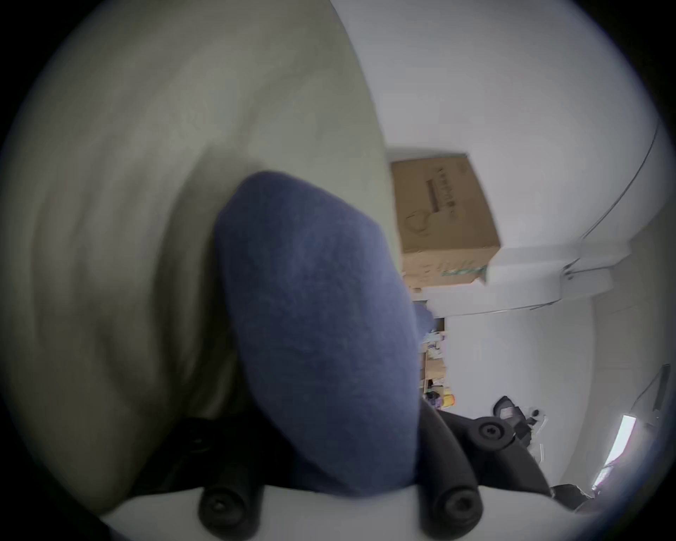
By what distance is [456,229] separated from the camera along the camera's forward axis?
2.685 ft

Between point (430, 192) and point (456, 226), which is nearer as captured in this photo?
point (456, 226)

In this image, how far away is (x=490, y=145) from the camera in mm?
817

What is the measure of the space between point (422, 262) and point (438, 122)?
0.758 metres

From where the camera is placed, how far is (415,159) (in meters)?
1.029

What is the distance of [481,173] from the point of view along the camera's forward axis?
1041 millimetres

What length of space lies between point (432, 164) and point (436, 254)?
579mm

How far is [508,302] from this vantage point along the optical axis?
7.841 ft

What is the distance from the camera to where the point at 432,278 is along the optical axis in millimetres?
1128

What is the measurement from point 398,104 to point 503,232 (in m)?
1.894

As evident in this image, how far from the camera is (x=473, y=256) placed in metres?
0.840

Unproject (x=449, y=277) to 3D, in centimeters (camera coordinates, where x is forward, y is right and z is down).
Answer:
(110.9, 68.0, 3.7)

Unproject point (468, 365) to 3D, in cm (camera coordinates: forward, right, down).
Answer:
(239.4, 197.0, 141.4)

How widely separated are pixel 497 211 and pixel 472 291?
1.654 m

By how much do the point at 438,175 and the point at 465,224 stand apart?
34.8cm

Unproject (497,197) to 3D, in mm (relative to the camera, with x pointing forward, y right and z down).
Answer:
(1234, 1313, -609)

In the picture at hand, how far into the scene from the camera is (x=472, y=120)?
699 millimetres

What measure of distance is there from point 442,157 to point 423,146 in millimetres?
153

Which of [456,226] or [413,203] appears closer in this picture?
[456,226]

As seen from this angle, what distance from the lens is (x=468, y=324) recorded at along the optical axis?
2.599 metres
